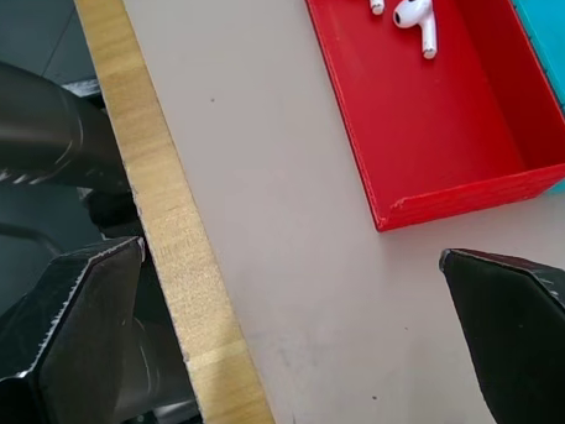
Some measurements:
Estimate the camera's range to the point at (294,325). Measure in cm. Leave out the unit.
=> 19.5
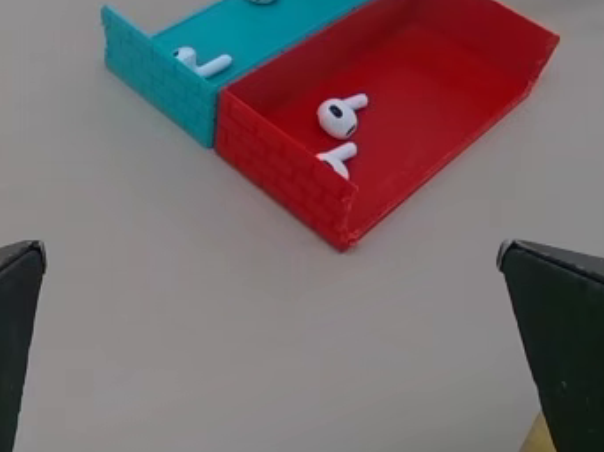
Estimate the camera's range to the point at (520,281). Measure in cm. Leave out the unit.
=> 10.3
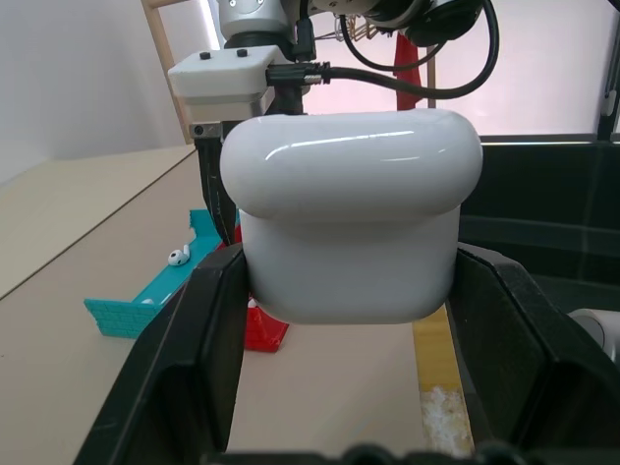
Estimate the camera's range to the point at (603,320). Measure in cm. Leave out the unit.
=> 32.4
